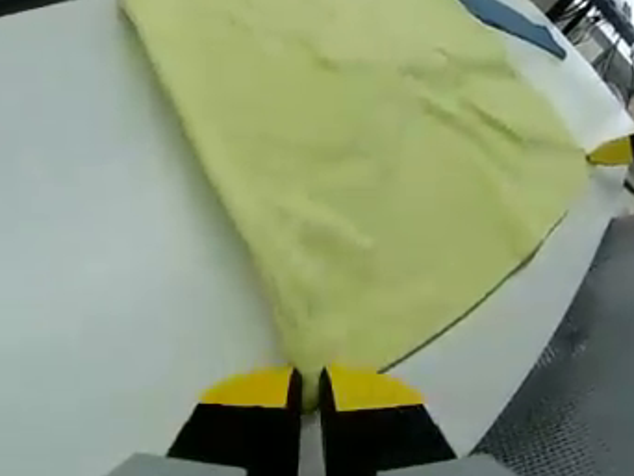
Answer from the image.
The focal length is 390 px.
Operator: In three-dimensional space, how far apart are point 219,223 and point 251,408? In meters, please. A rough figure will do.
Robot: ~0.07 m
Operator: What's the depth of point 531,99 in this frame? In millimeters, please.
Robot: ~319 mm
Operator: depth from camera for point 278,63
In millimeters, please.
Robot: ~191 mm
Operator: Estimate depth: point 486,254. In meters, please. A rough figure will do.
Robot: ~0.19 m
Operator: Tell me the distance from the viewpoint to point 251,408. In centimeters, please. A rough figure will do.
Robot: ~9 cm
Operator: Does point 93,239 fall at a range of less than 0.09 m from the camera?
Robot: no
